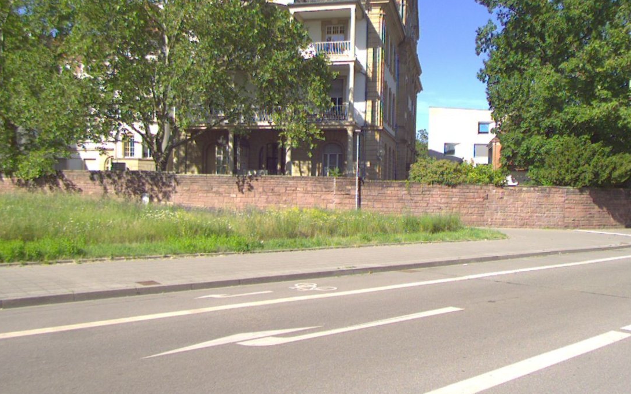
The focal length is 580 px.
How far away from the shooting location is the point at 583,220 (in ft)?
107

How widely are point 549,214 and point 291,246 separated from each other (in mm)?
21269

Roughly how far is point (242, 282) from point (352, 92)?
101 feet

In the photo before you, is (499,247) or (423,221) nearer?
(499,247)

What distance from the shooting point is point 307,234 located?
17934 millimetres

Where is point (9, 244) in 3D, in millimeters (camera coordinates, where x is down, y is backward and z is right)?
(873, -10754, -5809)

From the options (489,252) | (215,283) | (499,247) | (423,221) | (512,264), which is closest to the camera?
(215,283)

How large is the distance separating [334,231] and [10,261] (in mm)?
10282

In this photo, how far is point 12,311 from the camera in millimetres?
7618

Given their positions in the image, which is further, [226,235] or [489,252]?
[489,252]

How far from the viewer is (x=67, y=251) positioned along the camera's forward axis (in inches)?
453

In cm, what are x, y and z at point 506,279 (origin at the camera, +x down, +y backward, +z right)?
(161, -1174, 387)

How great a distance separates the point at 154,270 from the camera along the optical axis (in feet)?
35.2

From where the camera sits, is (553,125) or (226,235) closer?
(226,235)

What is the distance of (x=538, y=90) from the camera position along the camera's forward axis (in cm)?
3987

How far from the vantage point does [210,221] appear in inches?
615

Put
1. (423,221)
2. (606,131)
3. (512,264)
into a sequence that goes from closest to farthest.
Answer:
1. (512,264)
2. (423,221)
3. (606,131)

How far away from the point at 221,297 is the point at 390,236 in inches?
405

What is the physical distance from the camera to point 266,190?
3081 centimetres

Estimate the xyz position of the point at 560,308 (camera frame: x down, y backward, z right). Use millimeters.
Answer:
(1580, -8500, 3578)

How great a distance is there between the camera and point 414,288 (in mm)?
10291

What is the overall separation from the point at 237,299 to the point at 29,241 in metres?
6.27

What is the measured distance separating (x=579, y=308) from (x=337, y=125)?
32288mm
